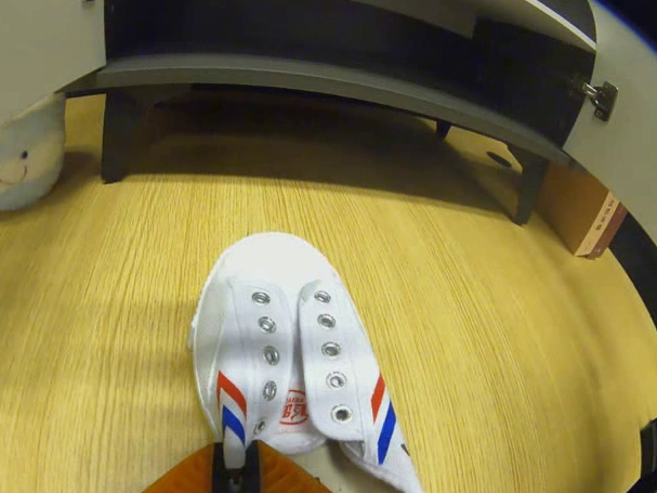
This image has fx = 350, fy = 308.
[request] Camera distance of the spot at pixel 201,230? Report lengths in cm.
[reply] 25.4 cm
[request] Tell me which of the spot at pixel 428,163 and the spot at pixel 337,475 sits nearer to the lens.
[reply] The spot at pixel 337,475
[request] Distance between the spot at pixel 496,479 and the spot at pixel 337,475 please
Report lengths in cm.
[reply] 12.9 cm
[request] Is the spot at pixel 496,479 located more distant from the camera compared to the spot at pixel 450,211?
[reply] Nope
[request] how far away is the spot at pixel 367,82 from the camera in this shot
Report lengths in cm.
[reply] 24.3 cm
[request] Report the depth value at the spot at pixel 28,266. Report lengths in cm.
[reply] 18.6 cm
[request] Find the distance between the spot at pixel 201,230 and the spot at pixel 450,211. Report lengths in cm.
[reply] 25.8 cm
